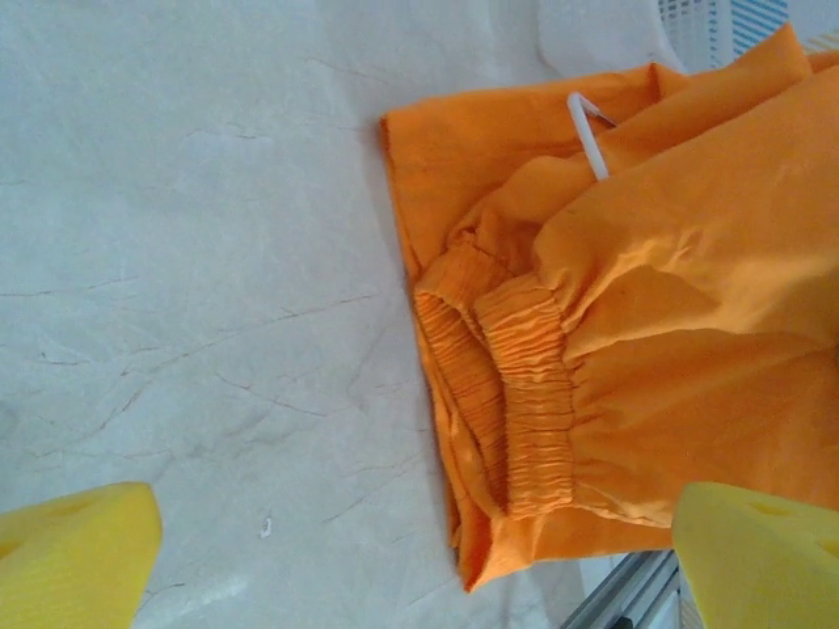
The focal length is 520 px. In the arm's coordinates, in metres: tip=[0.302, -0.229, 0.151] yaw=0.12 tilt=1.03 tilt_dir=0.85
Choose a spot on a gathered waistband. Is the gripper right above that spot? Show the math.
Gathered waistband: pixel (525, 393)
Going straight down, the gripper lands at: (115, 458)
Error right in the picture ≈ 0.175 m
Error up in the picture ≈ 0.022 m
Picture right, in the arm's axes = (cos(yaw), sin(yaw)) = (cos(0.12), sin(0.12)) = (0.993, 0.120)
Picture up, in the arm's axes = (-sin(yaw), cos(yaw)) = (-0.120, 0.993)
Move = error right × picture right + error up × picture up = 0.175 × (0.993, 0.120) + 0.022 × (-0.120, 0.993) = (0.171, 0.043) m
New position = tip + move = (0.302, -0.229) + (0.171, 0.043) = (0.473, -0.186) m
Length of the move = √(0.171² + 0.043²) = 0.176 m
Lined up (within 0.02 m)? 0.176 ≥ 0.02, so no
